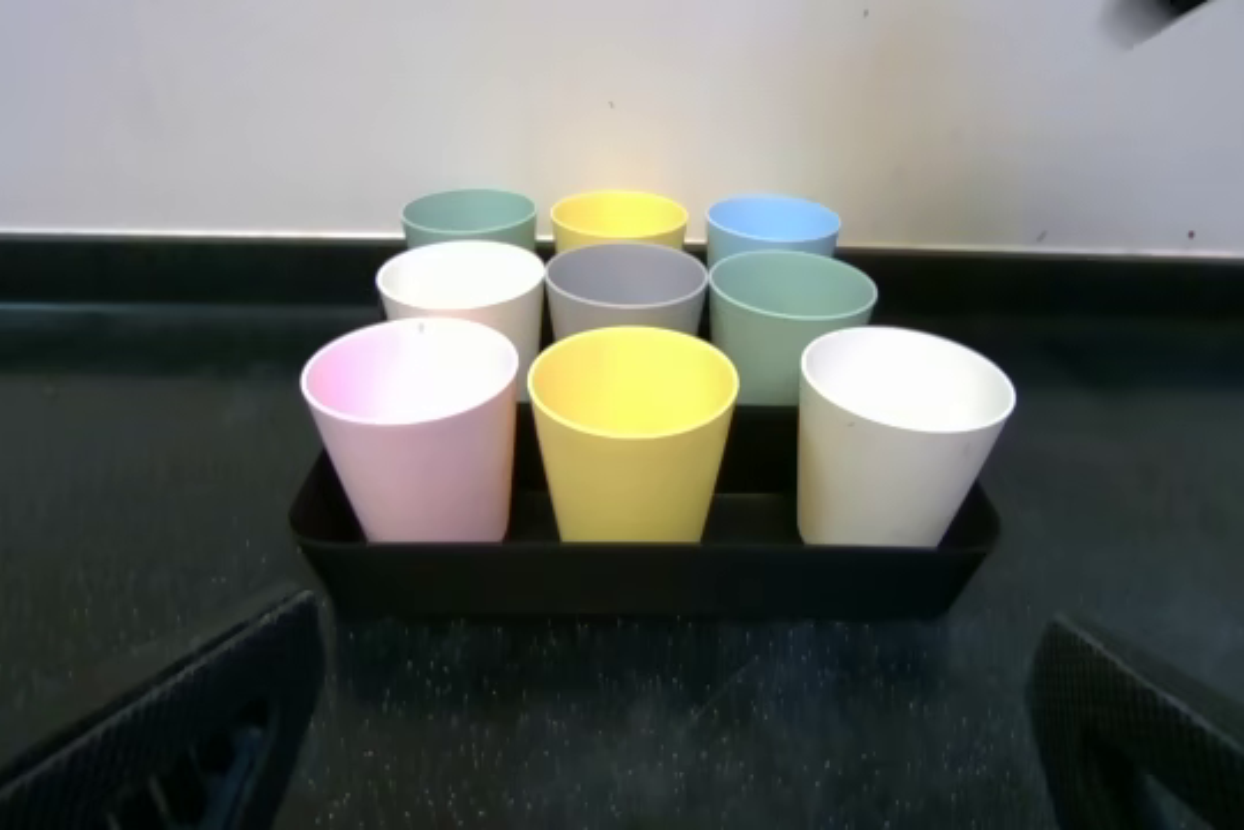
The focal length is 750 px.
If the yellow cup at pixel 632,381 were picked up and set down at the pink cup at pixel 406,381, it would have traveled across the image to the left.
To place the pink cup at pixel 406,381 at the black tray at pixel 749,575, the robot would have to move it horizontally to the right in the image.
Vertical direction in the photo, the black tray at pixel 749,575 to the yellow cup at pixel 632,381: up.
